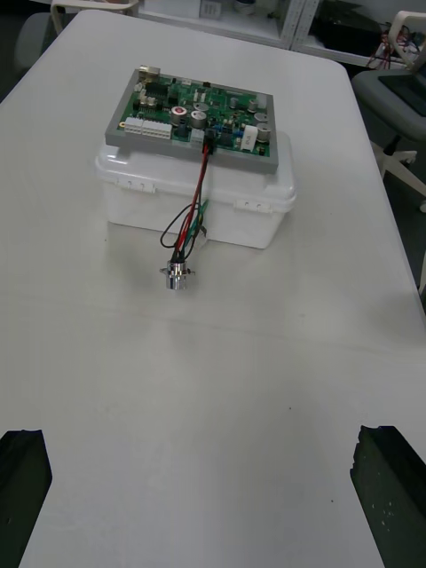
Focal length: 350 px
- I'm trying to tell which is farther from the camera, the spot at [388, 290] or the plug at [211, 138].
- the spot at [388, 290]
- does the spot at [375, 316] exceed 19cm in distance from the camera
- yes
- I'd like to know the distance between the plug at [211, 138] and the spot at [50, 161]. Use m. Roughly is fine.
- 0.31m
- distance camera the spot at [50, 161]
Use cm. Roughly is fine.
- 55cm
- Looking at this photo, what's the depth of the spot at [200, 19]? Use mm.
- 2394mm
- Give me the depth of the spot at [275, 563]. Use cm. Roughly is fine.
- 30cm
